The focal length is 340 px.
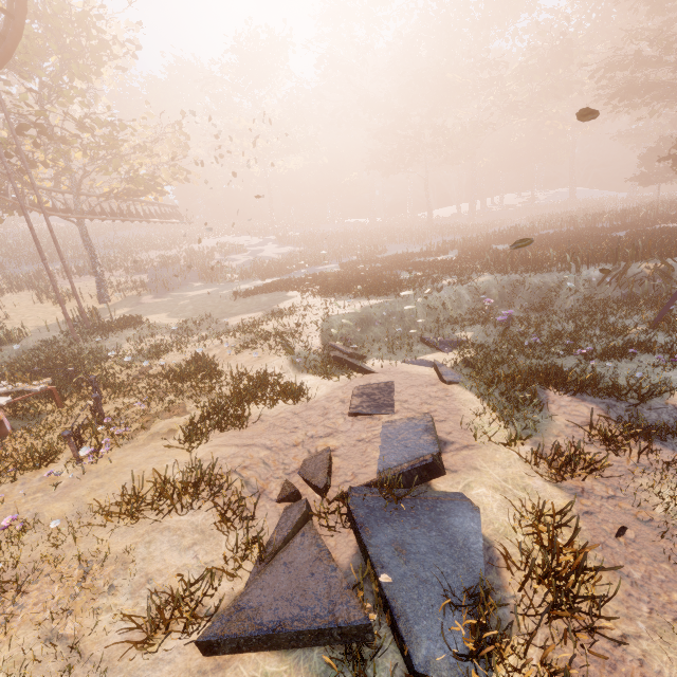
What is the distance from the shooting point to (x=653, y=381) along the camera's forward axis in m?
7.39

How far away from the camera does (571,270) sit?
14398mm

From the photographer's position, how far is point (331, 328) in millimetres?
12656

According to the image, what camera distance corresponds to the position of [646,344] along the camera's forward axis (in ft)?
27.5

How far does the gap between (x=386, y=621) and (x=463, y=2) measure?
66.4m

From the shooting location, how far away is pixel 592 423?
5879 mm

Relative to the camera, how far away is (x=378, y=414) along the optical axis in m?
7.76

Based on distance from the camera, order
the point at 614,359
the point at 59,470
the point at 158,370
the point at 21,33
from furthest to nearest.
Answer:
the point at 21,33 → the point at 158,370 → the point at 614,359 → the point at 59,470

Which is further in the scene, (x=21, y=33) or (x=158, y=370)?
(x=21, y=33)

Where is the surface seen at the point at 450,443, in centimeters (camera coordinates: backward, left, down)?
(-641, -211, 199)

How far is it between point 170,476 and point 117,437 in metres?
3.17

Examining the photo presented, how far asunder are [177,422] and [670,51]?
4601 centimetres

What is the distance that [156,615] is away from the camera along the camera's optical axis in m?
3.77

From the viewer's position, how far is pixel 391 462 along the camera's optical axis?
6.11 m

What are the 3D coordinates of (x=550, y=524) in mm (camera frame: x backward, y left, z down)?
(-4262, -2670, 2337)

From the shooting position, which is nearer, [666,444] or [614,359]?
[666,444]

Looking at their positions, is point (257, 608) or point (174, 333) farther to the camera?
point (174, 333)

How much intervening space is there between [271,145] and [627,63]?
3951 cm

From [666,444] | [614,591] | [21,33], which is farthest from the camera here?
[21,33]

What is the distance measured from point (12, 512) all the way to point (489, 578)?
7706 millimetres

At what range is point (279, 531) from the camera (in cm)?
501

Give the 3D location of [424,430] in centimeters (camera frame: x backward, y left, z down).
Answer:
(-680, -173, 184)

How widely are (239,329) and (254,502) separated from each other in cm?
1046
